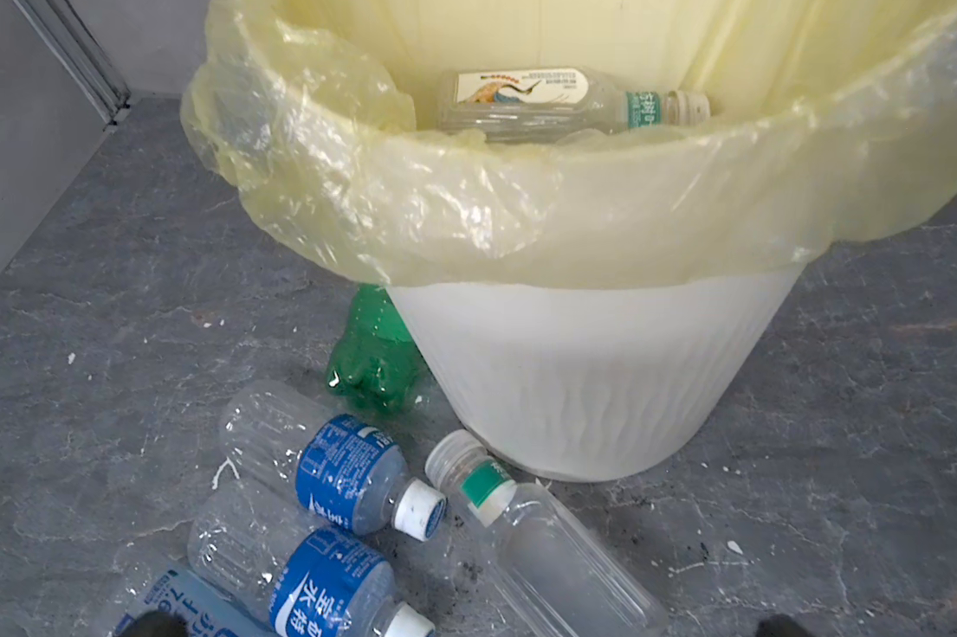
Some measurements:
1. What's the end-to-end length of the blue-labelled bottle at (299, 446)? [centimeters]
16.6 centimeters.
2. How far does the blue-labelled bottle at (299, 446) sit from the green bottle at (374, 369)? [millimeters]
69 millimeters.
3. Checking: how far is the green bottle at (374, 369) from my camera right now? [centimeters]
41.2 centimeters.
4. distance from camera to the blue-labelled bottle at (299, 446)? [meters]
0.380 meters.
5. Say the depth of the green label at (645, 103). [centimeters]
34.9 centimeters.
